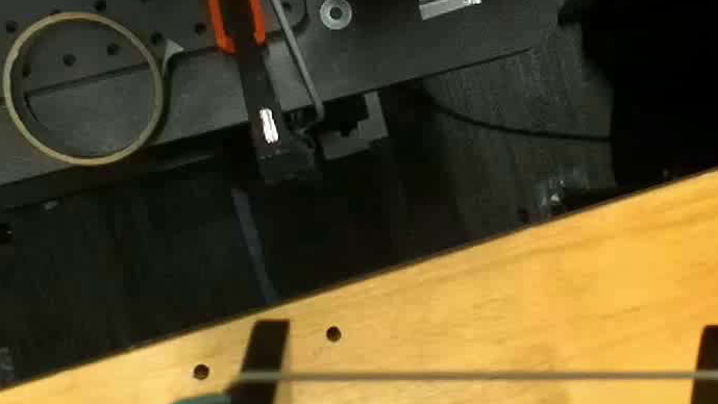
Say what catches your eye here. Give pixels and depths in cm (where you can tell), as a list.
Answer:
- tape roll (84, 89): 42.0 cm
- rubber band (499, 376)

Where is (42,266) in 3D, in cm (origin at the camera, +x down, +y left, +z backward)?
(10.1, 49.7, -119.1)

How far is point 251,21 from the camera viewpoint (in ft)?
1.352

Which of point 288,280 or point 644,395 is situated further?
point 288,280

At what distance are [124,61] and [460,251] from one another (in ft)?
0.708

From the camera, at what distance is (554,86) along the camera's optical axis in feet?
4.180

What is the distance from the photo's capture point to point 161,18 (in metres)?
0.421

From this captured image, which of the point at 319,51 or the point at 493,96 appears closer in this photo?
the point at 319,51

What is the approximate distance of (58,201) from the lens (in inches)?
46.57

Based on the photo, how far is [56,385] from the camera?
1.400 ft

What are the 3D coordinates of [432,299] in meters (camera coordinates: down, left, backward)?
(0.057, -0.043, -0.446)

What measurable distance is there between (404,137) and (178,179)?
1.207ft

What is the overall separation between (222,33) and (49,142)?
11.2 cm

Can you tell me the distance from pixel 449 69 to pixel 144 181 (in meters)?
0.852

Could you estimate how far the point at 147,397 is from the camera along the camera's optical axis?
0.432m

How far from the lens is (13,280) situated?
3.896 feet

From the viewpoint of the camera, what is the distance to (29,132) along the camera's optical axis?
1.338 feet

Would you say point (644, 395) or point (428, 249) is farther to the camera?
point (428, 249)
